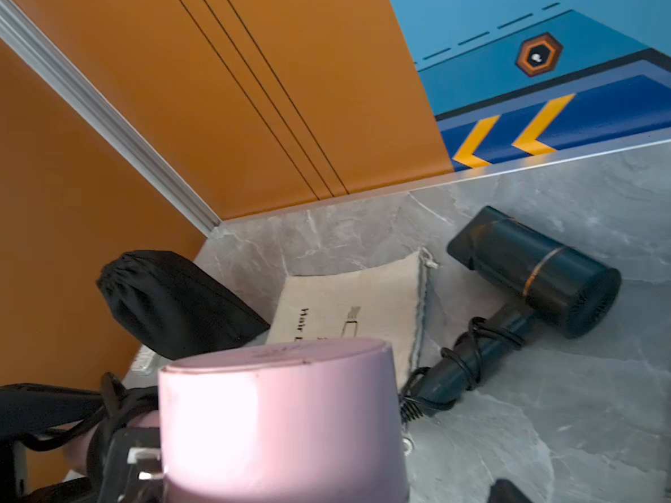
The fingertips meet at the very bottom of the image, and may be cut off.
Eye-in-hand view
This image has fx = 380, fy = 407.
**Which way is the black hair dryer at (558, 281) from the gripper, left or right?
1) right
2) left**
1)

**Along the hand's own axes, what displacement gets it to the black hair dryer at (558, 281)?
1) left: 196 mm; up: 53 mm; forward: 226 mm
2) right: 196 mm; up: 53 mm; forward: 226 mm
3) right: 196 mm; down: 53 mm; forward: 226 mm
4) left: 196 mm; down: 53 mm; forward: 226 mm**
3)

